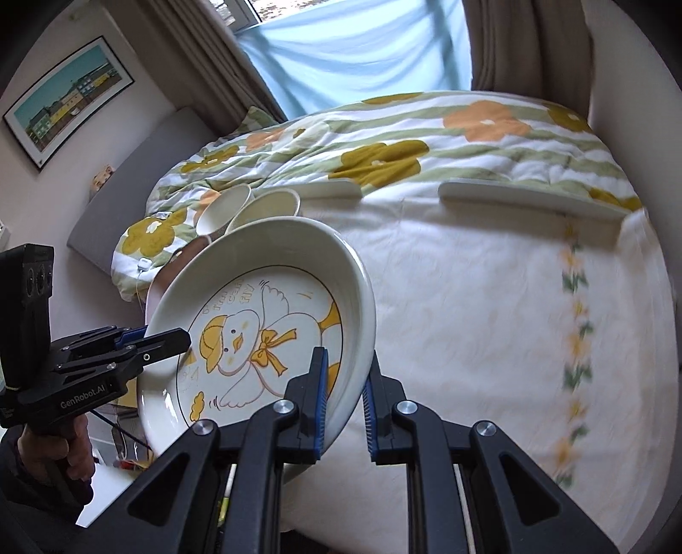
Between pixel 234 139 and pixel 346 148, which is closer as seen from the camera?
pixel 346 148

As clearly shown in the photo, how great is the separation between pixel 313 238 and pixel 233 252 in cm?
7.0

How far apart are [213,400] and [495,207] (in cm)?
31.8

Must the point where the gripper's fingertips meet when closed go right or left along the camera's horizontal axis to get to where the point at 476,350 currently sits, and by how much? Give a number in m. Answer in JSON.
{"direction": "right", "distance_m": 0.112}

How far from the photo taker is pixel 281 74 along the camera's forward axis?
3.417ft

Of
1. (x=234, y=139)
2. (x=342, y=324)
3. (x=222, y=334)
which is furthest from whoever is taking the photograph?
(x=234, y=139)

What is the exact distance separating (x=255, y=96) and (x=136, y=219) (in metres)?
0.928

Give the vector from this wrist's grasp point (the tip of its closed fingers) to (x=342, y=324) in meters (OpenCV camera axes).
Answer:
(-0.001, -0.019, 0.005)

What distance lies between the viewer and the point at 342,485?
173 mm

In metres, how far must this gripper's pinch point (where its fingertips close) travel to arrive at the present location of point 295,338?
0.031

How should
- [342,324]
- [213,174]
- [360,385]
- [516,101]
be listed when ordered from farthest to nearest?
[213,174] → [516,101] → [342,324] → [360,385]

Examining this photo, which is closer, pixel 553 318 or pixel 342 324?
pixel 342 324

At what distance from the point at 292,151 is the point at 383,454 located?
0.980m

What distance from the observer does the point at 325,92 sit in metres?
1.114

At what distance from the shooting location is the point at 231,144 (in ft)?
3.576

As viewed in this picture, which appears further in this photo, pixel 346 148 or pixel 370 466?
pixel 346 148

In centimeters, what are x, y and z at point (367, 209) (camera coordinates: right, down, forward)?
(3.2, -10.1, 31.2)

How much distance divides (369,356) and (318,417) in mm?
31

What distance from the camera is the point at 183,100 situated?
1.036 m

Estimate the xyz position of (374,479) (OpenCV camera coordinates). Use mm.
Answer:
(26, 150, 169)

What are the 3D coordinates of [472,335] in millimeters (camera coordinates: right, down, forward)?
(112, 37, 203)

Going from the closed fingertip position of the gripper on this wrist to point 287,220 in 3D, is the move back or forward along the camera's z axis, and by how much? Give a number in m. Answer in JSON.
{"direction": "forward", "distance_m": 0.026}

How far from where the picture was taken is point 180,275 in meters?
0.173

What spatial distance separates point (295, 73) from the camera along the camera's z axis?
3.379ft

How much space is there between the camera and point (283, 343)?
143 millimetres

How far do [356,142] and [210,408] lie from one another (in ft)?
2.767

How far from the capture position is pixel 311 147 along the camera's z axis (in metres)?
0.833
